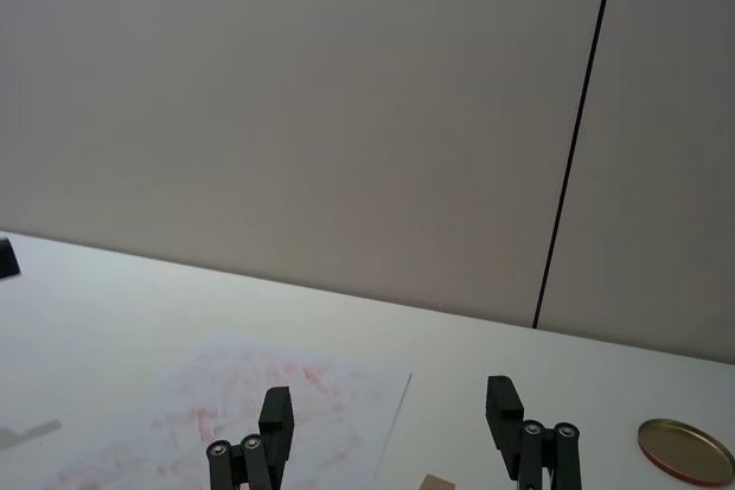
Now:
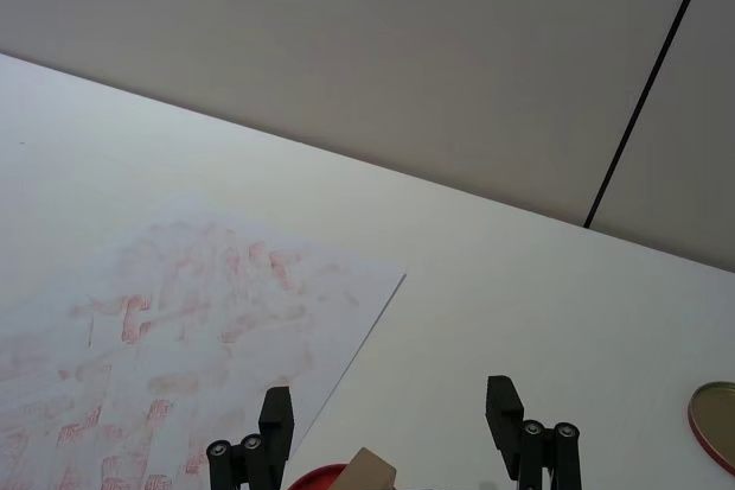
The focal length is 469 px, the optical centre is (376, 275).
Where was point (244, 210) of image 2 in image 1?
[272, 338]
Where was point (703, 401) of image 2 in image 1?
[647, 434]
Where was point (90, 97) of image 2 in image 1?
[116, 262]
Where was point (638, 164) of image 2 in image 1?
[563, 277]
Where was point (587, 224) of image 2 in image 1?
[534, 326]
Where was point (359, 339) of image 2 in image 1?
[390, 422]
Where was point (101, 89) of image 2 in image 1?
[123, 255]
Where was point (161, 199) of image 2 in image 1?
[201, 335]
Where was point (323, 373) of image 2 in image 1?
[369, 448]
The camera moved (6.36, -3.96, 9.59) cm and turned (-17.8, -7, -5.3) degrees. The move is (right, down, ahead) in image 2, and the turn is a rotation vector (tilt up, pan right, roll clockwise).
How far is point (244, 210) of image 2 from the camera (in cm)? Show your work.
In image 1: (272, 338)
Lens distortion: small
With the camera's turn undone = (272, 338) rotated by (17.8, 7, 5.3) degrees = (332, 184)
Disparity in x = 332 - 244 = 88 px
Pixels from centre = 332 - 376 = -44 px
Depth = (focal length × move right - pixels from centre × move ahead) / disparity = (469 × 6.36 - (-44) × 9.59) / 88 = (2982.84 - (-421.96)) / 88 = 3404.8 / 88 = 38.7 cm
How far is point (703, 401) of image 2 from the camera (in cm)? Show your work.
In image 1: (647, 434)
Lens distortion: small
With the camera's turn undone = (647, 434) rotated by (17.8, 7, 5.3) degrees = (699, 316)
Disparity in y = 316 - 401 = -85 px
Pixels from centre = 316 - 275 = 41 px
Depth = (focal length × move down - pixels from centre × move ahead) / disparity = (469 × (-3.96) - 41 × 9.59) / (-85) = (-1857.24 - 393.19) / (-85) = -2250.43 / (-85) = 26.5 cm
